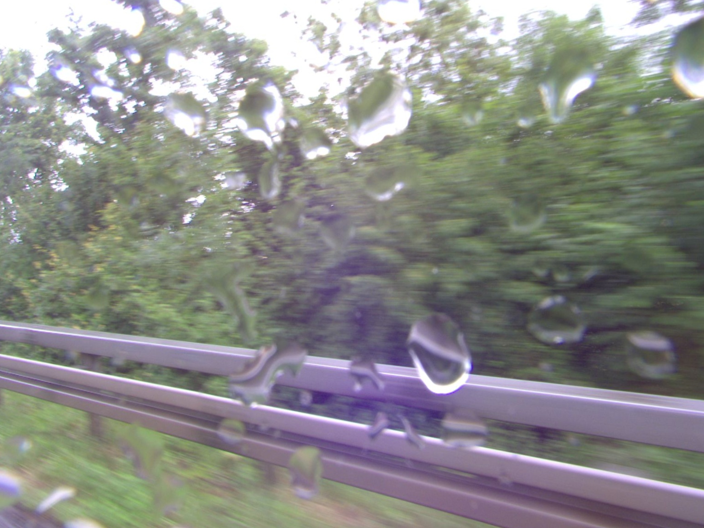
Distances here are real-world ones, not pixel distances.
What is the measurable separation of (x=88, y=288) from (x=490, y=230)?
20.7 feet

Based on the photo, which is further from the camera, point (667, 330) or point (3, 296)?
point (3, 296)

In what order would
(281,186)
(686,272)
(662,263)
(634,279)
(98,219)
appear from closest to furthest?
(686,272) < (662,263) < (634,279) < (281,186) < (98,219)

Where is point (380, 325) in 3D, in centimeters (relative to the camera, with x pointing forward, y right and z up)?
(482, 31, -64)

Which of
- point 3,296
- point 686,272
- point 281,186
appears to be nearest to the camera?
point 686,272

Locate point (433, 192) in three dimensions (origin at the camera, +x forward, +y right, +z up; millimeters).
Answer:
(5125, 925, 778)

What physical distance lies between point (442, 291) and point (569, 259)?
1.34 m

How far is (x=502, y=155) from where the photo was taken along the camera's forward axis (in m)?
4.83

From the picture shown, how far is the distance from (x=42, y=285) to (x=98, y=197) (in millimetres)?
1906

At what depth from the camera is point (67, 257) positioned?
23.8 ft

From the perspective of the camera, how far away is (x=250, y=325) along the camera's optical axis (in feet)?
18.9

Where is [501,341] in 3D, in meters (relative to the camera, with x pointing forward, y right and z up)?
(4.47, 1.48, -0.74)

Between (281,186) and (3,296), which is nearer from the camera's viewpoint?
(281,186)

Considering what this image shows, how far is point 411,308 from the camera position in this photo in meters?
4.23

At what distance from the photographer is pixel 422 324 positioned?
14.9ft

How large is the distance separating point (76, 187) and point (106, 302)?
10.2ft

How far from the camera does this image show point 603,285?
5519mm

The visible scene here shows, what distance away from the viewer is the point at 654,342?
3.68 meters

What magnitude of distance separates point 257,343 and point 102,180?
6676 mm

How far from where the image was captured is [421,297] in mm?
4457

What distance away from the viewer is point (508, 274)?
15.2 ft

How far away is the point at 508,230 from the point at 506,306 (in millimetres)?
760

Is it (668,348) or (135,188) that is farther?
(135,188)
